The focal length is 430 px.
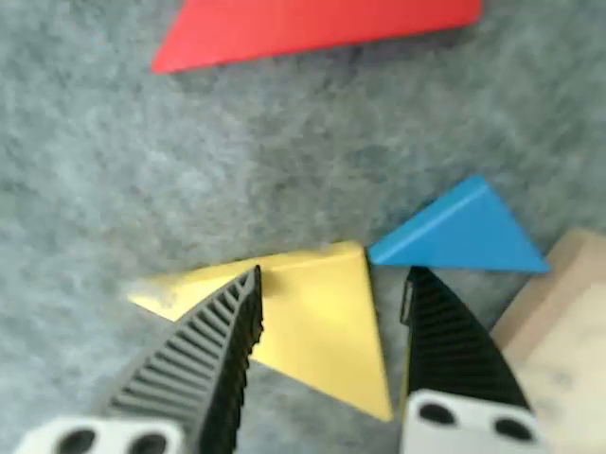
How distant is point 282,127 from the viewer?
0.299 ft

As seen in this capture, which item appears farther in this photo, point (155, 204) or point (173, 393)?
point (155, 204)

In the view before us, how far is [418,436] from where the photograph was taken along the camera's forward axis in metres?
0.067

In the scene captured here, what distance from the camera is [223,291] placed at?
10.4cm

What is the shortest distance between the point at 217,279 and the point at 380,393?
0.065 meters

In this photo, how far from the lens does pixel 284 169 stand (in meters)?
0.096

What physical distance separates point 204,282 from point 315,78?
5.9cm

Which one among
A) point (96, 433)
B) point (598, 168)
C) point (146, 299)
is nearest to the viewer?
point (96, 433)

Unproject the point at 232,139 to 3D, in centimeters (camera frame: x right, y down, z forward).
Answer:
(-1.3, -1.8, 9.3)

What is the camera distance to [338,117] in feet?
0.292

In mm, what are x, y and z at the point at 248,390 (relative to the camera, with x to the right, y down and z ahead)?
(-14, 54, 139)

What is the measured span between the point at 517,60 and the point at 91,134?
0.089m

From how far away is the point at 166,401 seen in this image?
0.258ft

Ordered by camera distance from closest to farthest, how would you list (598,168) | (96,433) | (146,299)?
(96,433) → (598,168) → (146,299)

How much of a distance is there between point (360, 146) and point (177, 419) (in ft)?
0.207

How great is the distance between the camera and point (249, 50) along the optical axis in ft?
0.253

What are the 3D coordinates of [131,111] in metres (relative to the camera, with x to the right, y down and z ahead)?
(-0.034, -0.024, 0.092)

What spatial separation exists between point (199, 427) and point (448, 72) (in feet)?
0.258

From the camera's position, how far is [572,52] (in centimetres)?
8.1

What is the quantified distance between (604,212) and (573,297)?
0.074ft

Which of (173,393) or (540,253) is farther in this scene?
(540,253)

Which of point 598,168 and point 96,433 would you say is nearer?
point 96,433

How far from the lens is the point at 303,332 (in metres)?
0.122
